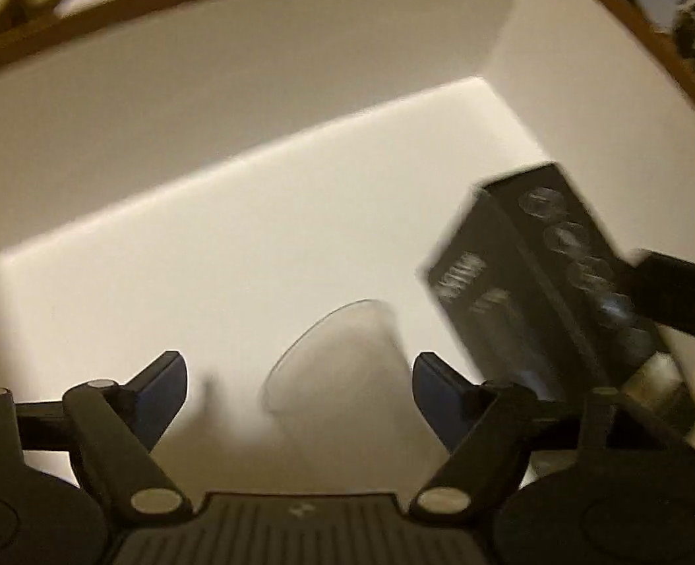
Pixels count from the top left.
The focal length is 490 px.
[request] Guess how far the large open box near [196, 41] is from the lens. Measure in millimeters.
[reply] About 163mm.
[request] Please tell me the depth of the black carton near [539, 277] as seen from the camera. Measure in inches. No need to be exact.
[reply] About 7in.
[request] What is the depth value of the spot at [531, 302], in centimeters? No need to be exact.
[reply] About 18cm.
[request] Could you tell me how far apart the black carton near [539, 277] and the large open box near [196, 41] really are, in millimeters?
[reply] About 154mm.
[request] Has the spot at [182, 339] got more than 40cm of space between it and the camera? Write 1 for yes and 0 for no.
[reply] 0
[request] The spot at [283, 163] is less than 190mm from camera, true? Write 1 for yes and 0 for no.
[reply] 0
